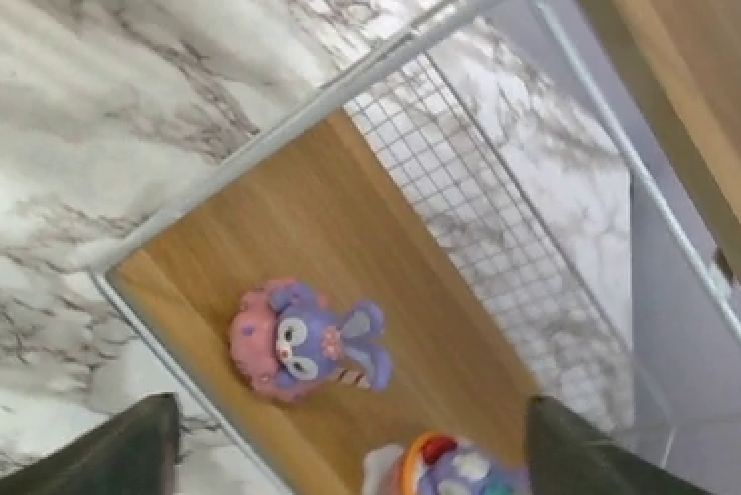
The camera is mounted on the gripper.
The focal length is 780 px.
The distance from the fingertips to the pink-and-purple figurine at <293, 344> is 19.4 cm.
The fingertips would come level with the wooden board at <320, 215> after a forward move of 23.9 cm.
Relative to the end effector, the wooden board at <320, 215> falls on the left.
